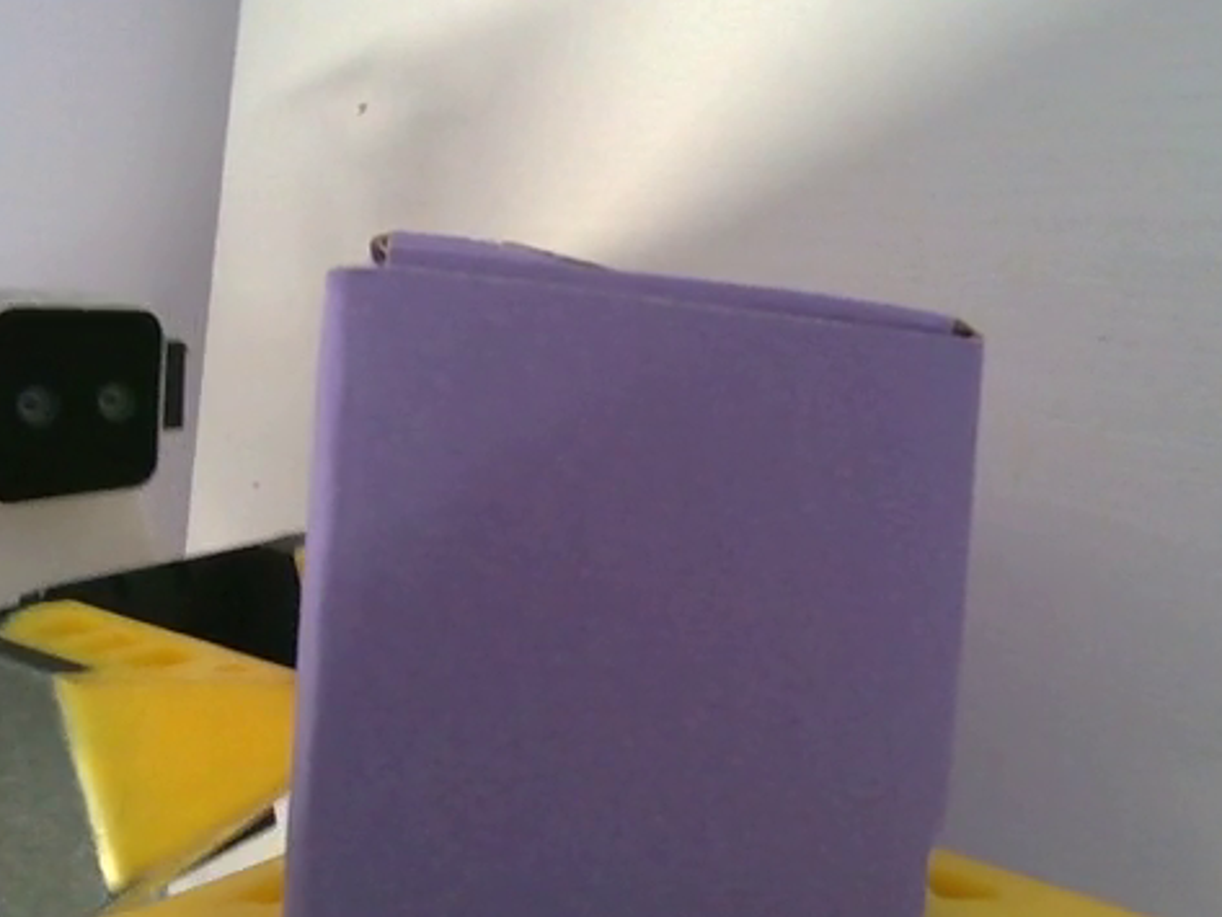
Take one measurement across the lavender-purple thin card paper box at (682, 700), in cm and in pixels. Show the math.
True span ≈ 4.1 cm
Edge pixels: (301, 672), (951, 720)
Span in pixels = √((951 − 301)² + (720 − 672)²) = 652 px
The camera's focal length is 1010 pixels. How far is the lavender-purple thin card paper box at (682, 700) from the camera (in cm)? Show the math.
Depth = focal length × true span ÷ span in pixels = 1010 × 4.1 ÷ 652 = 6.4 cm
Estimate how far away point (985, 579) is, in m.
0.13
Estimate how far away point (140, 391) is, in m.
0.23
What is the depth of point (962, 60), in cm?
13.7
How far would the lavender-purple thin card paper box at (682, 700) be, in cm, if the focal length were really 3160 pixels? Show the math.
Depth = focal length × true span ÷ span in pixels = 3160 × 4.1 ÷ 652 = 19.9 cm
